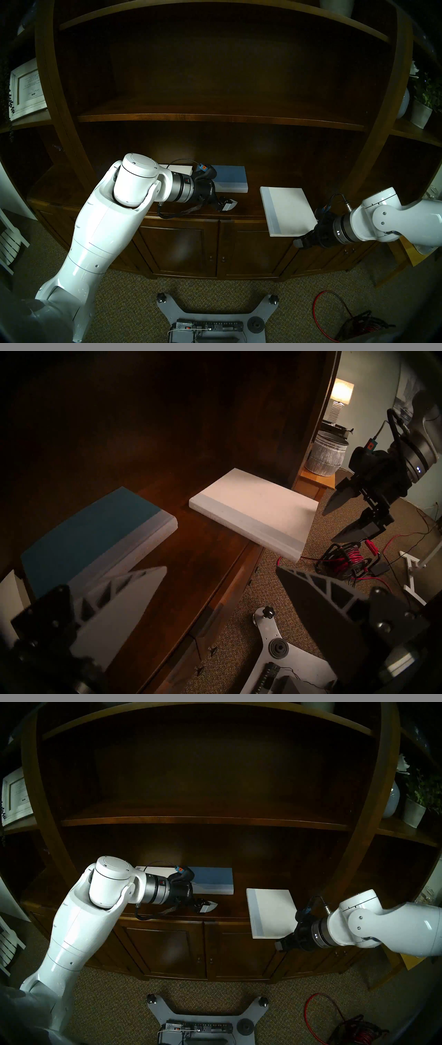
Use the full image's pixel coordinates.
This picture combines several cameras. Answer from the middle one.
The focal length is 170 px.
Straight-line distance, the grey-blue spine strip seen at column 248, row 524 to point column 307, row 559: 111.9 cm.
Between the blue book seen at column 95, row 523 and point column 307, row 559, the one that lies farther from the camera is point column 307, row 559.
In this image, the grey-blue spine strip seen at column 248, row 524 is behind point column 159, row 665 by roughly 14.7 cm.
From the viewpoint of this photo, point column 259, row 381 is 34.8 cm away.
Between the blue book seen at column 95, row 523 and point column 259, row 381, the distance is 46.3 cm.
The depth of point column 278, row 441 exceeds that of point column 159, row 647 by 22.6 cm.
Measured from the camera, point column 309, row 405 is 32.0 cm away.
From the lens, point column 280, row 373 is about 31.3 cm away.
